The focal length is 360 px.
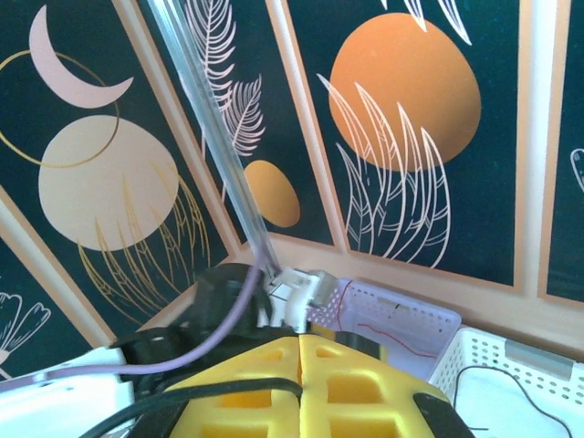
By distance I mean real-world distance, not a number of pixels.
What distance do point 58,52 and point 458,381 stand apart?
834 mm

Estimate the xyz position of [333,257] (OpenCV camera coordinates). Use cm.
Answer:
(9.5, 8.0, 82.3)

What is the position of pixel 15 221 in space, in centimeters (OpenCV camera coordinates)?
(-44.4, -0.2, 57.3)

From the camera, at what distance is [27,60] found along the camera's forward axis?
55.4 cm

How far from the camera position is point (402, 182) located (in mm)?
590

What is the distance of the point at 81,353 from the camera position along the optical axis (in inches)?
26.75

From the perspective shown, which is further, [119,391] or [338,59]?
[338,59]

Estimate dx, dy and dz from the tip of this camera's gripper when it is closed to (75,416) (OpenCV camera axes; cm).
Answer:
(-17.3, 11.9, 18.9)

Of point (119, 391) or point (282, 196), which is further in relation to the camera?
point (282, 196)

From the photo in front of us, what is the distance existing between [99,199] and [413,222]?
22.41 inches

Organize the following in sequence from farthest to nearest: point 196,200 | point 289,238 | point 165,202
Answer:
point 289,238, point 196,200, point 165,202

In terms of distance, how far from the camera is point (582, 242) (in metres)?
0.462

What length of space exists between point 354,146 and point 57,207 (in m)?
0.520

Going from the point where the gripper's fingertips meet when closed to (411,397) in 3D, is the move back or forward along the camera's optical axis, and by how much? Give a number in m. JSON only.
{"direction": "back", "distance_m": 0.031}

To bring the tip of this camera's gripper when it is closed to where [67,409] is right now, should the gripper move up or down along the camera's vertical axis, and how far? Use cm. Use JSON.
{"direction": "down", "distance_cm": 11.2}

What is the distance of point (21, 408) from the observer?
26.7 cm

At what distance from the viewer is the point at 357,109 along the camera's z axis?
56.7 centimetres

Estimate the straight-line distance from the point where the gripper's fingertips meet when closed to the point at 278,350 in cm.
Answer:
1.3

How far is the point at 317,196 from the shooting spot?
2.433 feet

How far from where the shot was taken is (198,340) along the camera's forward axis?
364 millimetres

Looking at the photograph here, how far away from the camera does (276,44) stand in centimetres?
59.4

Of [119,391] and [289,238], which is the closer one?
[119,391]

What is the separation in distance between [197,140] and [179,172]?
83mm

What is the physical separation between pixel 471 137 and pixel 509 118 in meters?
0.052

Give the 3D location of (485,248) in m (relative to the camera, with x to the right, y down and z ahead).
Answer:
(0.302, 0.040, 0.558)

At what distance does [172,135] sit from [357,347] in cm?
57.9

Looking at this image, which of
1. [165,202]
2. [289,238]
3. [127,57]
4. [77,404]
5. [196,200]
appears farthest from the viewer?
[289,238]
